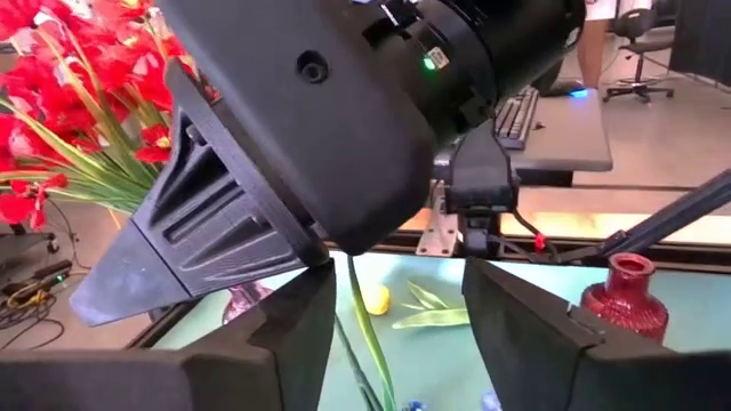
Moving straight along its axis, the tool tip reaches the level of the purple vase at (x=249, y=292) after 187 millimeters.
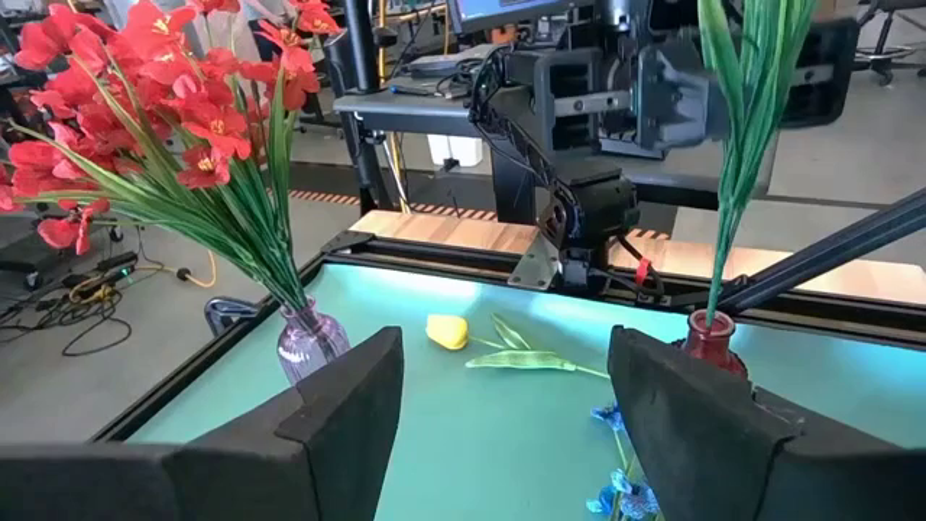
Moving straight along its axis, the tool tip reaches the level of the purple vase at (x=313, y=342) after 253 millimeters.
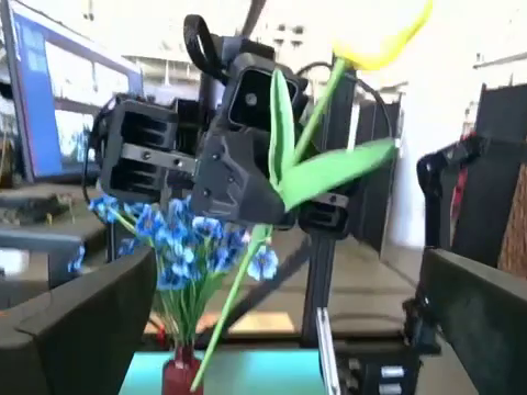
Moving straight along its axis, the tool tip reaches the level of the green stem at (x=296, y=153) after 128 millimeters.
